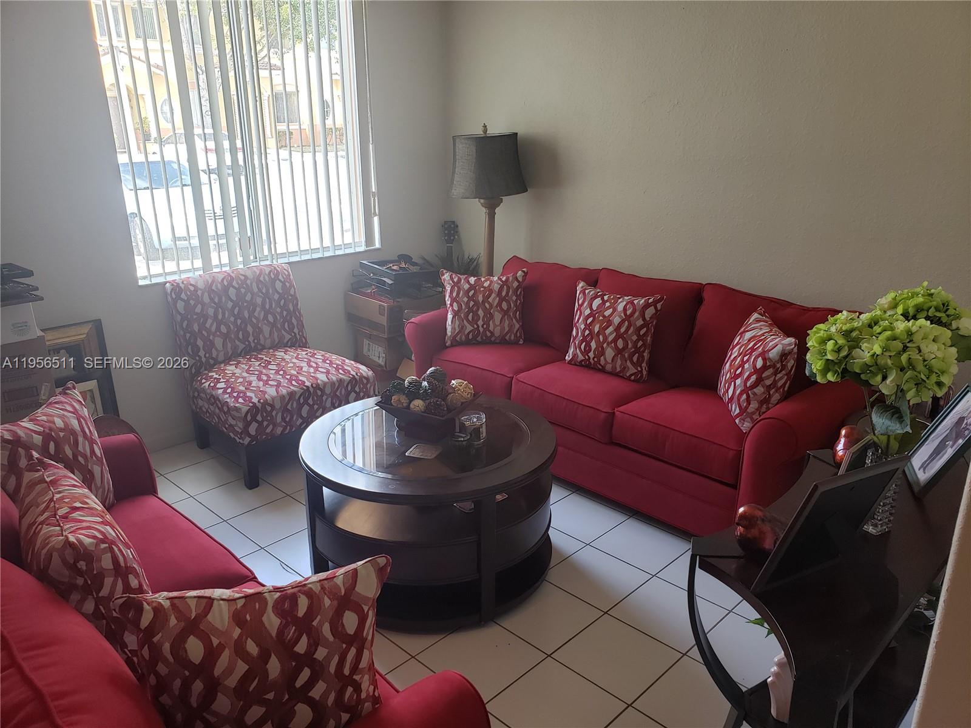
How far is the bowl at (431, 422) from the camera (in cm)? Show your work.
Edges: (376, 402), (472, 402)
Real size ≈ 35.9 cm
Size in pixels = 472 - 376 = 96 px
Focal length ≈ 730 px
Distance = focal length · real size / size in pixels = 730 · 35.9 / 96 = 273.0 cm
